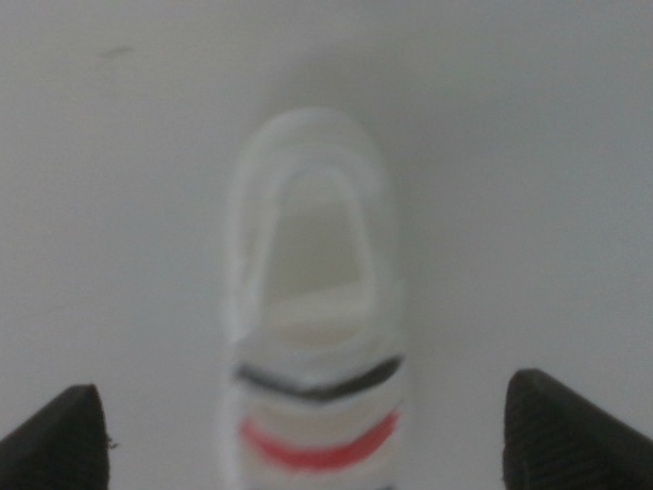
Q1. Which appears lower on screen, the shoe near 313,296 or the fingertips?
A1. the fingertips

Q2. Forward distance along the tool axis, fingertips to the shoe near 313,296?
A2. 7.9 cm

